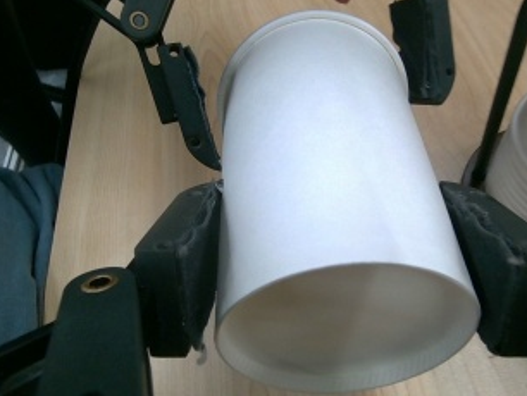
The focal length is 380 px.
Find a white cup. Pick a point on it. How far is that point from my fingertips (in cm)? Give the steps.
Where the fingertips would meet: at (328, 210), depth: about 11.2 cm
White cup: at (348, 307), depth: about 7.1 cm
Ahead = object depth - fingertip depth = 7.1 - 11.2 = -4.1 cm
Right of the fingertips: about 0.1 cm
Down from the fingertips: about 1.6 cm
Distance = sqrt(ahead^2 + right^2 + down^2) = sqrt((-4.1)^2 + 0.1^2 + 1.6^2) = 4.4 cm
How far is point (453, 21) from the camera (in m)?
0.310
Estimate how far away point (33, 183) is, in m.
0.303
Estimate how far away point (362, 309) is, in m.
0.071
